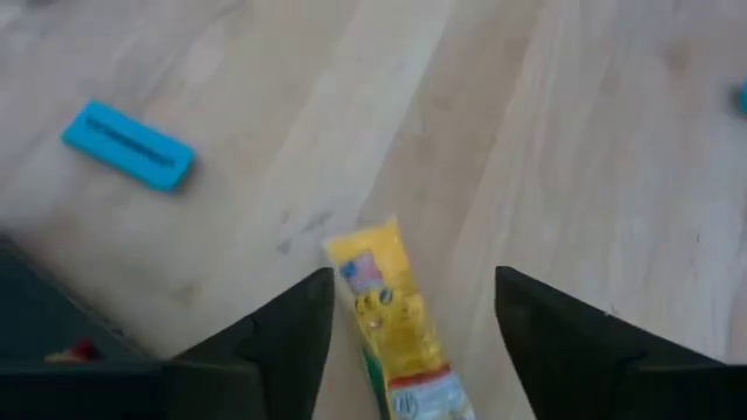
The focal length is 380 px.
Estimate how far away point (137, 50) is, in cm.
18.3
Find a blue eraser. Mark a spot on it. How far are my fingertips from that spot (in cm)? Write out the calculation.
Where the fingertips would meet: at (411, 280), depth ~ 11.0 cm
Blue eraser: at (105, 133), depth ~ 16.0 cm
Forward = object depth - fingertip depth = 16.0 - 11.0 = 5.0 cm
Right of the fingertips ~ -12.6 cm
Down from the fingertips ~ -5.4 cm
Distance = sqrt(forward**2 + right**2 + down**2) = sqrt(5.0**2 + (-12.6)**2 + (-5.4)**2) = 14.6 cm
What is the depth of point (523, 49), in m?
0.213
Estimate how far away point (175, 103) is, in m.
0.178
